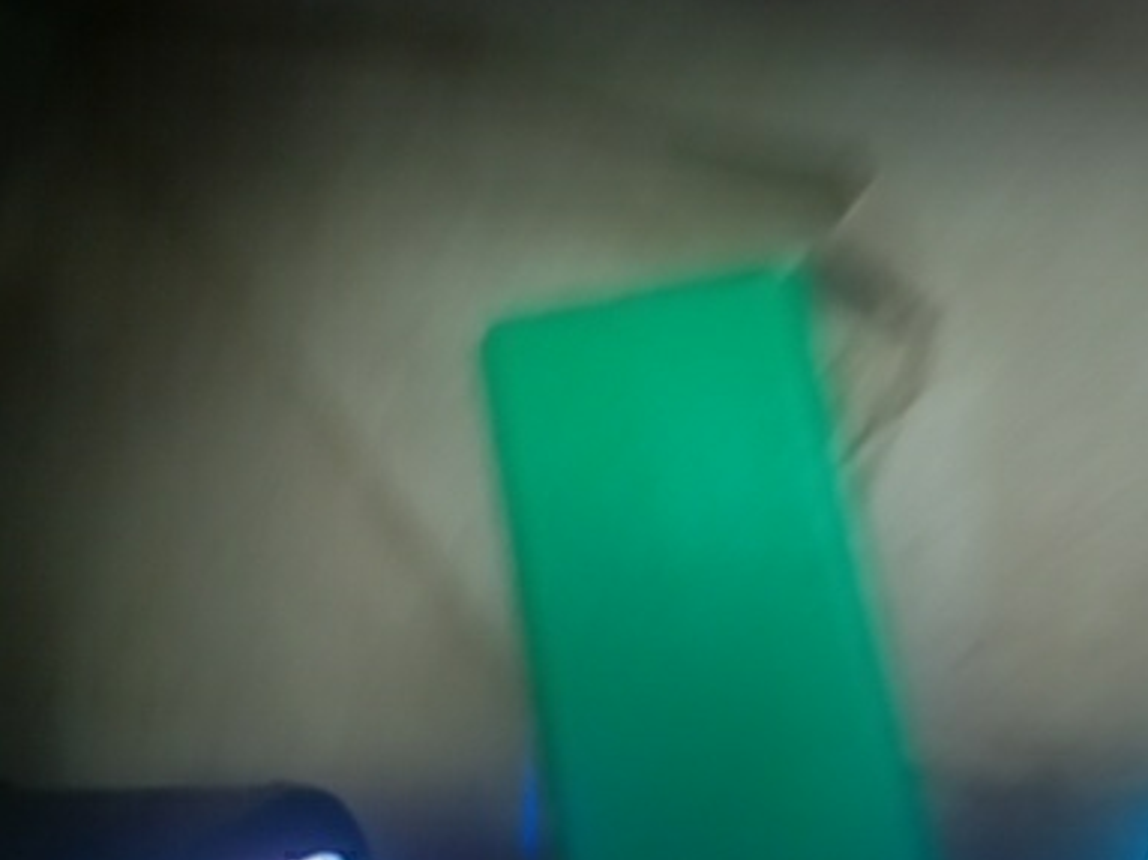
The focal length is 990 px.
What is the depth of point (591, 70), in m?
0.10
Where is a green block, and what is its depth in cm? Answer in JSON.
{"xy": [741, 828], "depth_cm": 7.8}
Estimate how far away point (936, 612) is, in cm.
10.0
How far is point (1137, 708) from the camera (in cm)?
10.0
